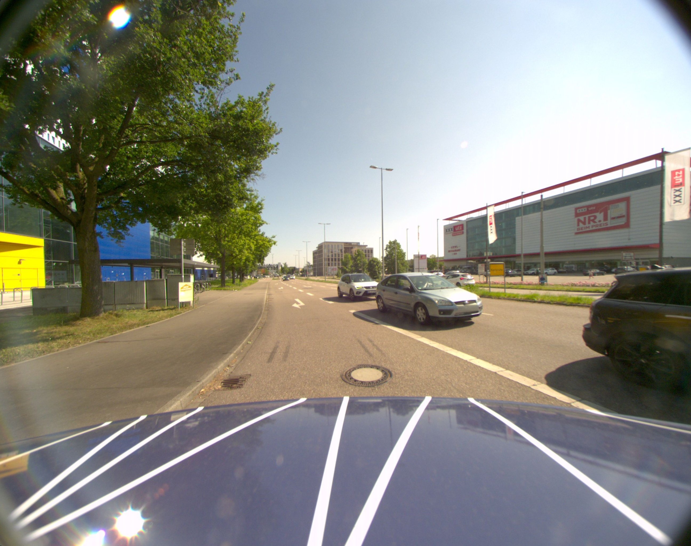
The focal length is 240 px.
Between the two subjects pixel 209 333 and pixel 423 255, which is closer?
pixel 209 333

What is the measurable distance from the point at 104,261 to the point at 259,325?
1545 inches

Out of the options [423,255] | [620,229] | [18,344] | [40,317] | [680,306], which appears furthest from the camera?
[620,229]

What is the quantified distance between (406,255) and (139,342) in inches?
2233

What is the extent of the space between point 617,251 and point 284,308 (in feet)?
300

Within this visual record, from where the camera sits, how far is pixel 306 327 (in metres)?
7.86

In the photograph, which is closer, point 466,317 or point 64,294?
point 466,317

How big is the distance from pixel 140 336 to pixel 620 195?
98.8 meters

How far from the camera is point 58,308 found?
34.5ft

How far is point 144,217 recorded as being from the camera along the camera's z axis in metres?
8.78

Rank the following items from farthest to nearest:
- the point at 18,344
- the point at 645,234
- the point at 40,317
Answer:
the point at 645,234
the point at 40,317
the point at 18,344

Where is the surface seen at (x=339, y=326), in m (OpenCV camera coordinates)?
(-0.24, 1.66, 7.92)

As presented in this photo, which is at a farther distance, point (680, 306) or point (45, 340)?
point (45, 340)

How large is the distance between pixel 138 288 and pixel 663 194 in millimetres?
35325

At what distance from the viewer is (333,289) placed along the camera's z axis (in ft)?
85.7

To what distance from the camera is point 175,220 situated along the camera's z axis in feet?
31.7

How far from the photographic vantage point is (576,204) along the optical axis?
7279 centimetres

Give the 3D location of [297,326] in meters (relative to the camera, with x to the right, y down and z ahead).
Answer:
(-1.64, 1.69, 8.12)

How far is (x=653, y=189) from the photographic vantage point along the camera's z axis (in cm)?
5815

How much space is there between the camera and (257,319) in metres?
9.16

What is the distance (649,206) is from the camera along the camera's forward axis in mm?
58772

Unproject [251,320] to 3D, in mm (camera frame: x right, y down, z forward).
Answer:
(-3488, 1625, 8863)

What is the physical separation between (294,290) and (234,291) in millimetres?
6165
